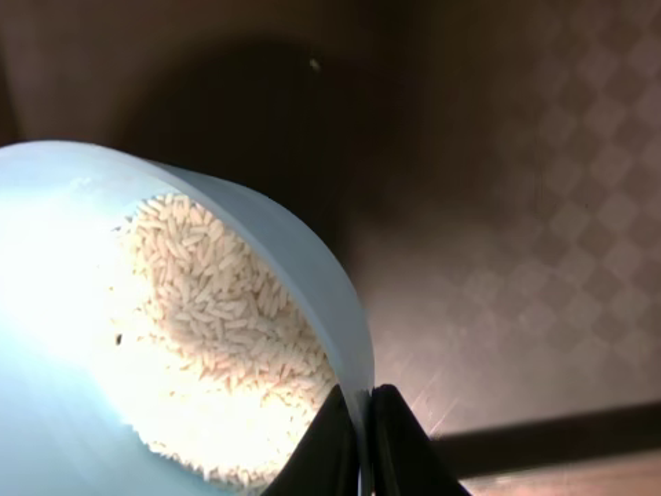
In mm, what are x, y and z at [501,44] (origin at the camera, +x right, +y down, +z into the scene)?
(61, -72, 155)

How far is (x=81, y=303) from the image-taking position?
13.7cm

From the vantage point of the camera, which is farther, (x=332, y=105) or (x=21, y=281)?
(x=332, y=105)

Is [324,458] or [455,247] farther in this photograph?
[455,247]

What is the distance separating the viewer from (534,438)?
0.552ft

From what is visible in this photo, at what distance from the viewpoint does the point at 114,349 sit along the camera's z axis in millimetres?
138

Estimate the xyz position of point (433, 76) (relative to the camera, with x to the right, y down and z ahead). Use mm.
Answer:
(37, -62, 159)

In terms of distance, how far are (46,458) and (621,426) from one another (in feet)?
0.634

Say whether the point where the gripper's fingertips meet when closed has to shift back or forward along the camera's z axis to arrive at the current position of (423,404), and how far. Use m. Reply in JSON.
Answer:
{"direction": "forward", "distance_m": 0.080}

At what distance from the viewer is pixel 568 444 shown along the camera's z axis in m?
0.165

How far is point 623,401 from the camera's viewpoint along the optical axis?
0.165 meters

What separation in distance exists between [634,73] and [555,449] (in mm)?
141

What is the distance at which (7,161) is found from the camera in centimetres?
10.1

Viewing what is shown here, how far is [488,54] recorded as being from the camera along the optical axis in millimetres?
156

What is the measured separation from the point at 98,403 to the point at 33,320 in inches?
1.21

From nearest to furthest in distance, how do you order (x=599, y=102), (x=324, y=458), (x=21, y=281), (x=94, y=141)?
1. (x=324, y=458)
2. (x=21, y=281)
3. (x=599, y=102)
4. (x=94, y=141)

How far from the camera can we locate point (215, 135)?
0.171 m

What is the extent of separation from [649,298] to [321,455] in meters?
0.153

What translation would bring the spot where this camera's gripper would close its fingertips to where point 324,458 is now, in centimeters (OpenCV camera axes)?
(-0.6, -0.3, -2.9)

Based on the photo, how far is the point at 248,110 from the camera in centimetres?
16.8

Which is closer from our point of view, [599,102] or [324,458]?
[324,458]

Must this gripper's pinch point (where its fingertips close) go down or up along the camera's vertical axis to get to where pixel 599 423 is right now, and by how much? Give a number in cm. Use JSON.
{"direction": "down", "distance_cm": 3.4}

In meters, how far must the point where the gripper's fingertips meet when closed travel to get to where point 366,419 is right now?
0.010

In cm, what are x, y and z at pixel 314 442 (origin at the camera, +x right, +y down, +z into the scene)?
(-0.2, 3.0, 7.0)

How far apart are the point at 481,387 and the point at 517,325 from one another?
2.8 cm

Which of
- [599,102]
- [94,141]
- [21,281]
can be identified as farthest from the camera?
[94,141]

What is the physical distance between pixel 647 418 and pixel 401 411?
141mm
